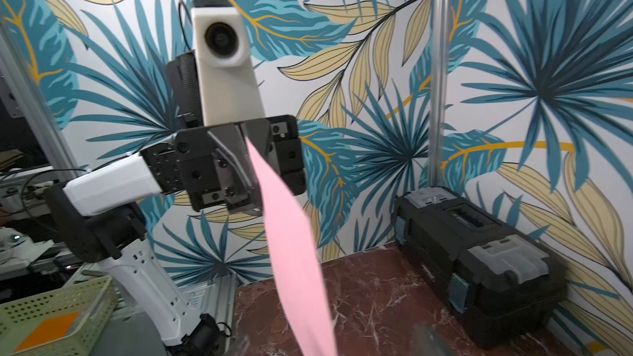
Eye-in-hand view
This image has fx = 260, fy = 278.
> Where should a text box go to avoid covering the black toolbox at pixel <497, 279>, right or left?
left
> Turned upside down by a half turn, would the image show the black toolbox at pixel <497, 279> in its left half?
yes
